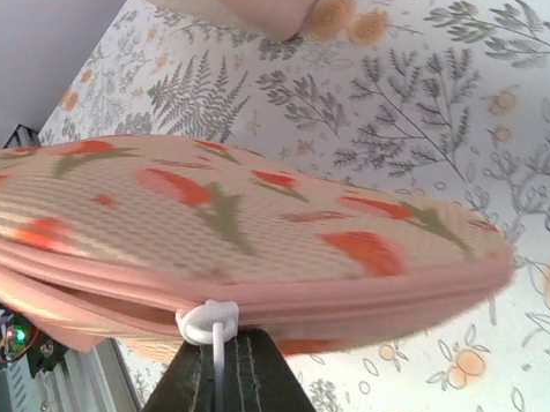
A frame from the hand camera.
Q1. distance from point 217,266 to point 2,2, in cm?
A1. 67.1 cm

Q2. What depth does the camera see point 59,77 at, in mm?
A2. 699 mm

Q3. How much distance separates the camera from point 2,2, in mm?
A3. 602 mm

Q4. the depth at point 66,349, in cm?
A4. 44.9 cm

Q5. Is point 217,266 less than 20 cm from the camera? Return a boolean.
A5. true

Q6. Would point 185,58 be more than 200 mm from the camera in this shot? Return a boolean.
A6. true

